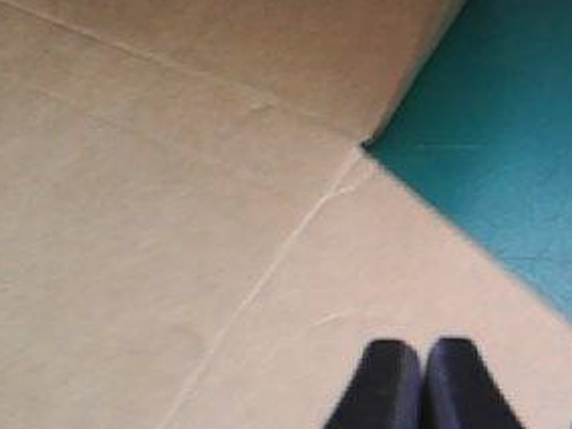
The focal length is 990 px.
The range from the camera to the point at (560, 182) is 0.311 meters.
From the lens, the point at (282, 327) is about 0.292 meters away.
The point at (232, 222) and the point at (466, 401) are 0.218 meters apart.
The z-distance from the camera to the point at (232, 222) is 0.315 meters.
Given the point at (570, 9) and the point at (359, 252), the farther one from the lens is the point at (570, 9).
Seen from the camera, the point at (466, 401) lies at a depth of 0.100 meters.
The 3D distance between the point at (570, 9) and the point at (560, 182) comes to 0.080 meters.
